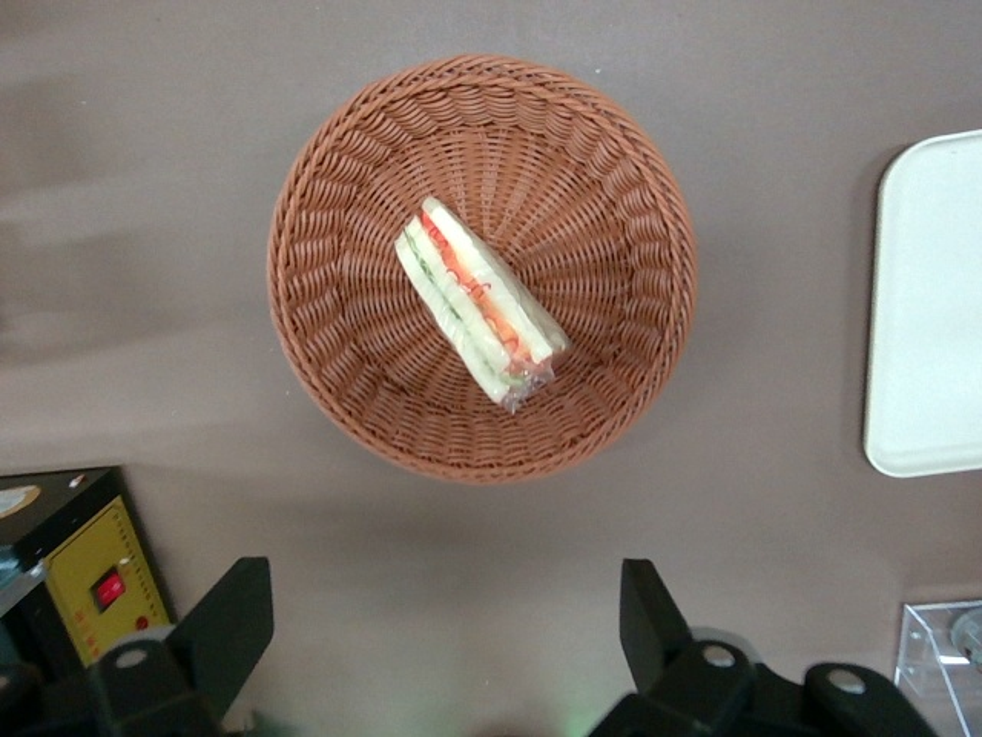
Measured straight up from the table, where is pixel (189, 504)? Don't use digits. zero centimetres
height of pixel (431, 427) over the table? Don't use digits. three centimetres
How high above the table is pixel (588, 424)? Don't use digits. five centimetres
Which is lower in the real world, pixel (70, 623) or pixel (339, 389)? pixel (339, 389)
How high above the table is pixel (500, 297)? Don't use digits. ten centimetres
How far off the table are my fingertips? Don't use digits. thirty-two centimetres
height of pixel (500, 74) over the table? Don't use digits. six centimetres
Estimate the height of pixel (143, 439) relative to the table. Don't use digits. zero centimetres
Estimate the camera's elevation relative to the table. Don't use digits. forty-five centimetres
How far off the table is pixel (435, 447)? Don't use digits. four centimetres
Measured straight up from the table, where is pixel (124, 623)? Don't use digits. seven centimetres
